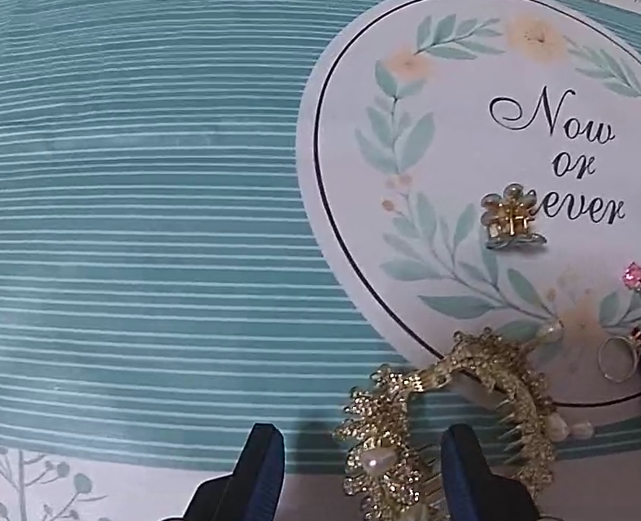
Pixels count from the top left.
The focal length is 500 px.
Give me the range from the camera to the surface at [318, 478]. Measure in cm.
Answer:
Maybe 13.8 cm.
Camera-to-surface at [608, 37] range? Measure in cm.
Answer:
About 21.3 cm from the camera.
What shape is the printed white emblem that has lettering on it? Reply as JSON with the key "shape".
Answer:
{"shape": "round"}
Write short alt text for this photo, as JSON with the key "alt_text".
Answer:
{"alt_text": "Gripper fingers near gold beaded jewelry on a teal striped surface with a floral emblem"}
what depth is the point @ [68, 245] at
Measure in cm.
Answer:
About 15.9 cm from the camera.
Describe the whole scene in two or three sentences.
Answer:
A gripper with two dark fingers reaches over a flat printed surface with teal stripes and a white floral emblem. A gold, beaded piece with pearl-like drops lies near the fingers, and a small gold claw clip sits on the emblem. Part of a ring and some pink, sparkly pieces show at the right edge.
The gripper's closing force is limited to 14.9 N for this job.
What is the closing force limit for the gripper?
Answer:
14.9 N
